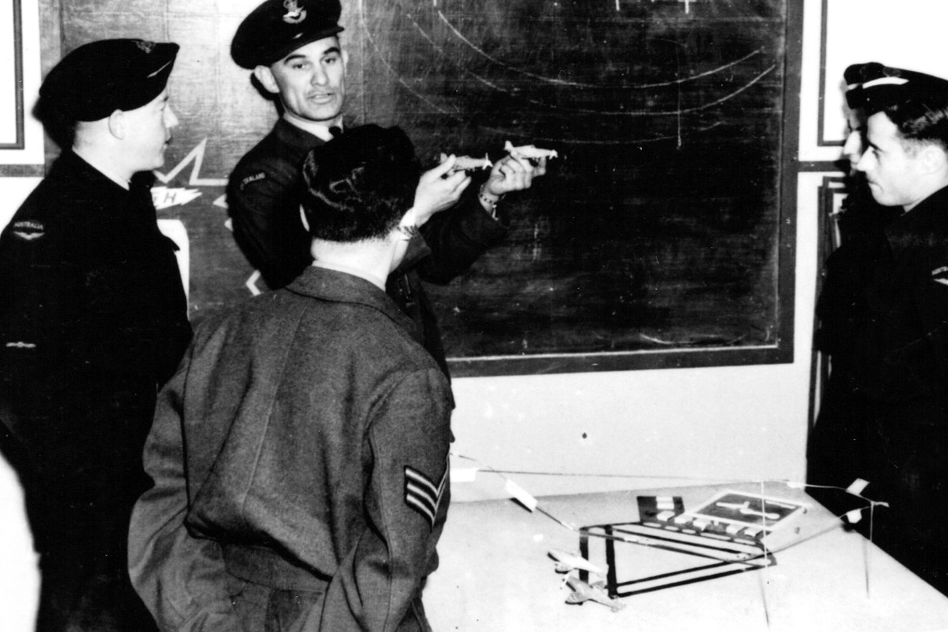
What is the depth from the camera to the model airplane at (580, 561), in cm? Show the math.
Edge pixels: (548, 554), (607, 571)
True span across the view ≈ 12.8 cm
Span in the image = √((607 - 548)² + (571 - 554)²) = 61 px
Focal length ≈ 1070 px
Depth = focal length · true span / span in the image = 1070 · 12.8 / 61 = 224.5 cm
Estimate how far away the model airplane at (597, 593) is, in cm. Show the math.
Edge pixels: (567, 574), (621, 609)
True span across the view ≈ 12.7 cm
Span in the image = √((621 - 567)² + (609 - 574)²) = 64 px
Depth = focal length · true span / span in the image = 1070 · 12.7 / 64 = 212.3 cm
